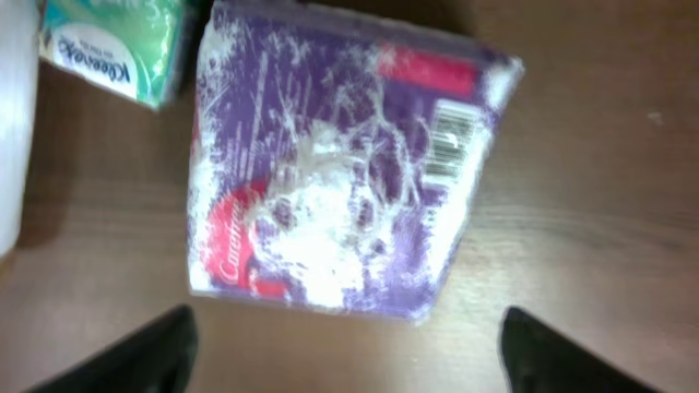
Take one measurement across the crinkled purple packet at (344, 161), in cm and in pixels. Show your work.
True size ≈ 11.2 cm
Opposite edges: (194, 141), (476, 179)
Apparent size = √((476 - 194)² + (179 - 141)²) = 285 px
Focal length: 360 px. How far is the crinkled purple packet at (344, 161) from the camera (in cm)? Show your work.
Distance from the camera = focal length × true size / apparent size = 360 × 11.2 / 285 = 14.1 cm
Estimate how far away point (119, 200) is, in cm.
21.1
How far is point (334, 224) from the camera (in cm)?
14.6
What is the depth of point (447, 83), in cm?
12.9
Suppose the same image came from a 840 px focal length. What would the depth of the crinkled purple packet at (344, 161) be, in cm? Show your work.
Distance from the camera = focal length × true size / apparent size = 840 × 11.2 / 285 = 33.0 cm
